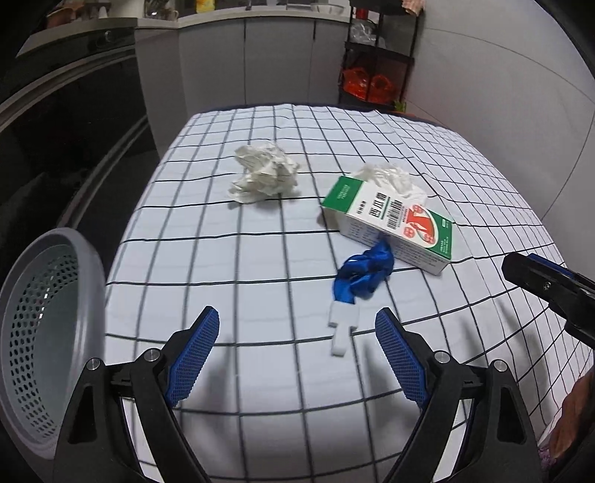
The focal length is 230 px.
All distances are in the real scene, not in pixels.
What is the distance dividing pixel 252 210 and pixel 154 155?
0.802m

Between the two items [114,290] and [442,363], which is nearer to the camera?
[442,363]

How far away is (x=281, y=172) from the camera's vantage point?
19.8cm

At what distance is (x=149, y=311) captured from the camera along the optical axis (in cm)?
14.3

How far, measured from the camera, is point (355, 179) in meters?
0.209

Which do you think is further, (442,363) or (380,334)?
(380,334)

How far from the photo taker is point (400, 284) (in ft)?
0.565

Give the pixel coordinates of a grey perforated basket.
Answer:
(48, 334)

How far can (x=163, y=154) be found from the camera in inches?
32.62

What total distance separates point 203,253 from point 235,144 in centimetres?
19.9

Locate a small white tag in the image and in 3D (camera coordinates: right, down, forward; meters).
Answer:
(342, 327), at (0.030, 0.052, 0.143)

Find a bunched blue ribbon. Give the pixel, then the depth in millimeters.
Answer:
(366, 273), 159 millimeters

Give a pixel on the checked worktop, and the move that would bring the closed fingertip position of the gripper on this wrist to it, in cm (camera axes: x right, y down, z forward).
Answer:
(260, 260), offset (-2.9, -2.5, 4.9)

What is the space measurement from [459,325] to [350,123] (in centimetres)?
37.9

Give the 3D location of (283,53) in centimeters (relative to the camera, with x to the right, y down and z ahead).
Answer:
(-7.2, -102.3, 86.2)

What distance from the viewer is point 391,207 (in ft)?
0.619

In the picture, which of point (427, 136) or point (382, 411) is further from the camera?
point (427, 136)

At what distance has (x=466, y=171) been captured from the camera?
0.321m

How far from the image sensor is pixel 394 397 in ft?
0.385

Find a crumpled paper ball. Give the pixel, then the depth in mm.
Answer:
[264, 173], 186 mm

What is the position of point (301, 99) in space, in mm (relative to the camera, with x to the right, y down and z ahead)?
(24, -858, 1100)

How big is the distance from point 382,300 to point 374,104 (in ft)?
3.306
